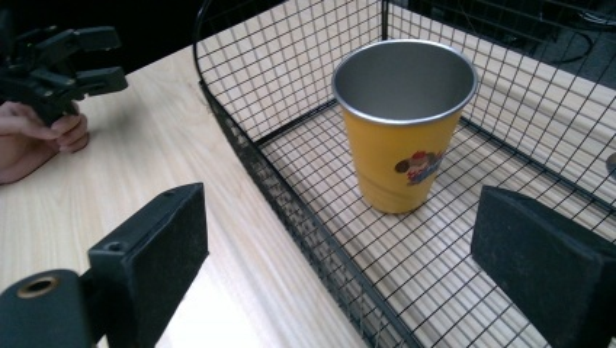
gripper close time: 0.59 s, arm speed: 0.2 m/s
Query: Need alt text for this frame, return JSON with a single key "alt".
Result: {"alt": "Wrist camera view of a yellow metal cup standing in a black wire basket on a light wood table"}
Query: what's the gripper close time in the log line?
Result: The gripper close time is 0.59 s.
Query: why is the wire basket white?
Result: It isn't white, the wire basket is black.
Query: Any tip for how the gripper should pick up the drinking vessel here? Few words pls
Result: Grip the sides gently, keep it upright
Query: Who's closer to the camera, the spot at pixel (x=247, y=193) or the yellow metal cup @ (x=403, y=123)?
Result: the yellow metal cup @ (x=403, y=123)
